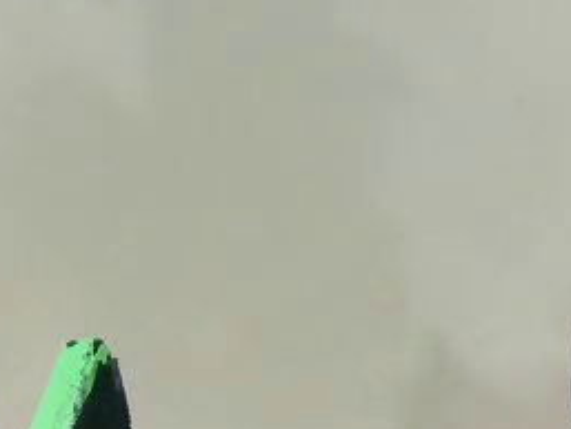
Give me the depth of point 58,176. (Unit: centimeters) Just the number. 50.7
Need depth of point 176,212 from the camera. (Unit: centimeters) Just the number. 47.9
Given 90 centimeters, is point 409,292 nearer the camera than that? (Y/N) Y
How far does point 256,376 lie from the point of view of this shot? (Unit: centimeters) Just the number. 44.1
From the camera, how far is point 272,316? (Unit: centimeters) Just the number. 44.7
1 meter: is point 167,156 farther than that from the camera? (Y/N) N
